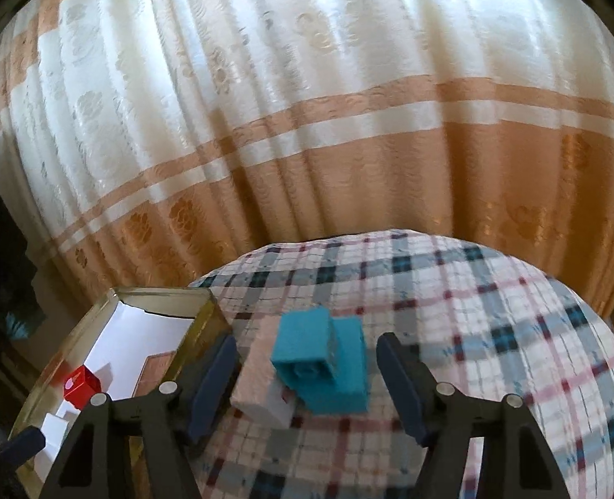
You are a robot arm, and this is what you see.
Which object lies further away from the lens, the teal block at <323, 366> or the surface at <220, 373>?
A: the surface at <220, 373> B: the teal block at <323, 366>
B
What distance is the pale block at <260, 378> from the camera at?
A: 14.5 cm B: 25.8 cm
A
Say which is more distant from the camera: the surface at <341, 396> or the surface at <415, 88>.
A: the surface at <341, 396> B: the surface at <415, 88>
B
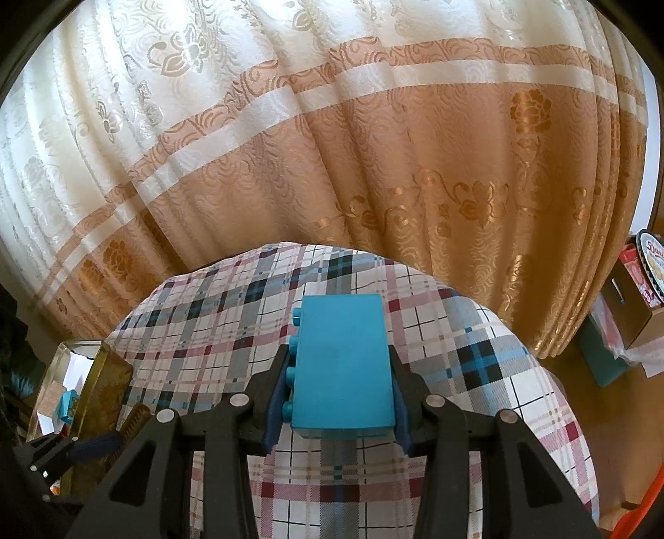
Which object lies further away from the lens, the blue block at <345, 369> or the surface at <406, 350>?
A: the surface at <406, 350> B: the blue block at <345, 369>
A
What distance is the surface at <327, 152> from the camera at?
A: 28.8 cm B: 49.6 cm C: 146.6 cm D: 85.3 cm
A
Say which is more distant from the camera: the surface at <259, 457> or the surface at <261, 171>.
A: the surface at <259, 457> B: the surface at <261, 171>
B
